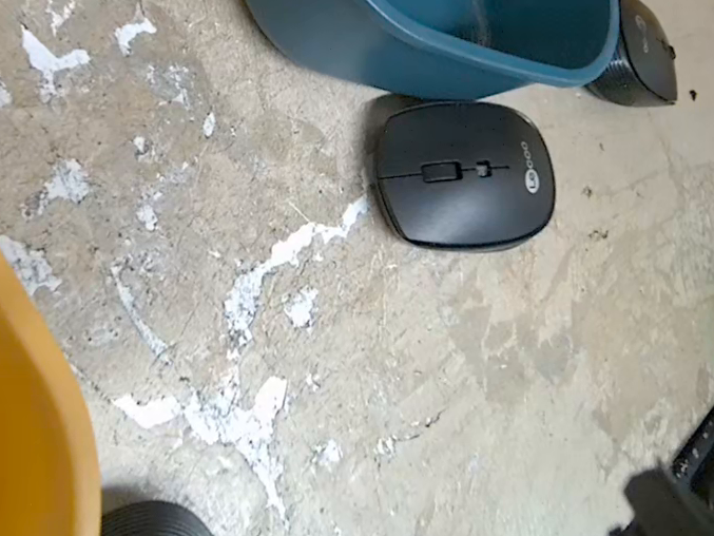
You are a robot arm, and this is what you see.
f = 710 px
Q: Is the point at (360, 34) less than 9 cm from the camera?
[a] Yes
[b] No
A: b
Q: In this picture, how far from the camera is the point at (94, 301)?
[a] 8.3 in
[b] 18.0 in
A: a
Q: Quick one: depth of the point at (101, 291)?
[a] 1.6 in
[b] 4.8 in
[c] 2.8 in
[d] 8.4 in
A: d
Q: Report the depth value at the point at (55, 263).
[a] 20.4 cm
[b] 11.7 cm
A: a
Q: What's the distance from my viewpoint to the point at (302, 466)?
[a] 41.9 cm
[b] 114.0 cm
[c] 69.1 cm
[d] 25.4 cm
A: d
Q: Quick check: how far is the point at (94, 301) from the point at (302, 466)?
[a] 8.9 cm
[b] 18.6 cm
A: a
